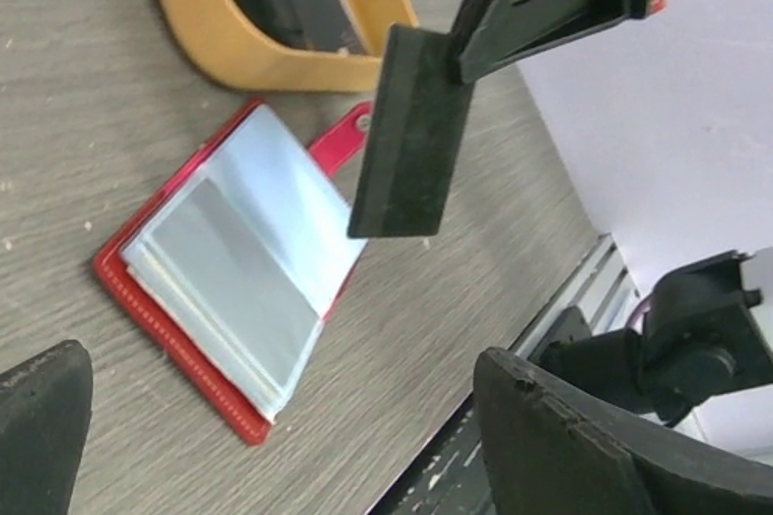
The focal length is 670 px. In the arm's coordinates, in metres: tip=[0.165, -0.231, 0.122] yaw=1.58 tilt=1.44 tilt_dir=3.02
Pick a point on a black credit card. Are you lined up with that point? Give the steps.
Black credit card: pixel (407, 134)
Where the gripper would land if it went straight down: (42, 454)
Offset right in the image ≈ 0.082 m
Offset up in the image ≈ 0.124 m
Image right, in the arm's axes = (cos(yaw), sin(yaw)) = (cos(1.58), sin(1.58)) = (-0.009, 1.000)
Image up, in the arm's axes = (-sin(yaw), cos(yaw)) = (-1.000, -0.009)
Move = offset right * image right + offset up * image up = 0.082 * (-0.009, 1.000) + 0.124 * (-1.000, -0.009) = (-0.125, 0.081) m
New position = tip + move = (0.165, -0.231) + (-0.125, 0.081) = (0.040, -0.150) m
Length of the move = sqrt((-0.125)^2 + 0.081^2) = 0.149 m
Lined up (within 0.02 m)? 0.149 >= 0.02, so no
